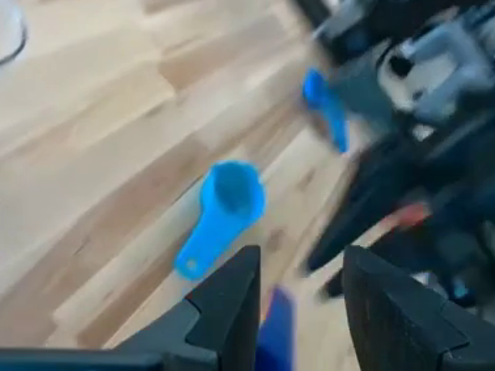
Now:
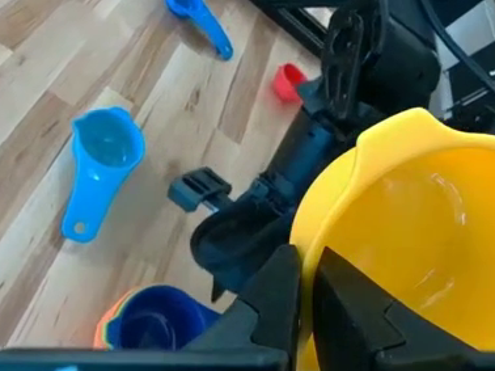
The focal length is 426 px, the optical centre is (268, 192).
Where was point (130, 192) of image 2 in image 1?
[236, 245]
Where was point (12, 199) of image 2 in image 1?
[140, 218]
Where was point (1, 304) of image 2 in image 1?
[104, 313]
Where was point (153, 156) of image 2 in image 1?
[264, 220]
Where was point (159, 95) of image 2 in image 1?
[279, 165]
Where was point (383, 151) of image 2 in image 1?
moved
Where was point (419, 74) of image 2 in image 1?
moved
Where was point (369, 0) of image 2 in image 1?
moved
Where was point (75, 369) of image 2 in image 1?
on the gripper
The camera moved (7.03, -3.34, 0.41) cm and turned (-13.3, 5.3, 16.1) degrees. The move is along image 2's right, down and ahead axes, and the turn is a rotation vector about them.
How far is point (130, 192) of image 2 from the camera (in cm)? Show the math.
Same point in image 1: (236, 245)
Lens distortion: small
With the camera's turn undone = (236, 245) rotated by (13.3, -5.3, -16.1) degrees = (199, 159)
Disparity in x = 199 − 130 = 69 px
Pixels from centre = 199 − 268 = -69 px
Depth = (focal length × move right − pixels from centre × move ahead) ÷ disparity = (426 × 7.03 − (-69) × 0.41) ÷ 69 = (2994.78 − (-28.29)) ÷ 69 = 3023.07 ÷ 69 = 43.8 cm
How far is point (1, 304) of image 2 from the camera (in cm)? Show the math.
Same point in image 1: (104, 313)
Lens distortion: small
With the camera's turn undone = (104, 313) rotated by (13.3, -5.3, -16.1) degrees = (93, 260)
Disparity in x = 93 − 1 = 92 px
Pixels from centre = 93 − 268 = -175 px
Depth = (focal length × move right − pixels from centre × move ahead) ÷ disparity = (426 × 7.03 − (-175) × 0.41) ÷ 92 = (2994.78 − (-71.75)) ÷ 92 = 3066.53 ÷ 92 = 33.3 cm
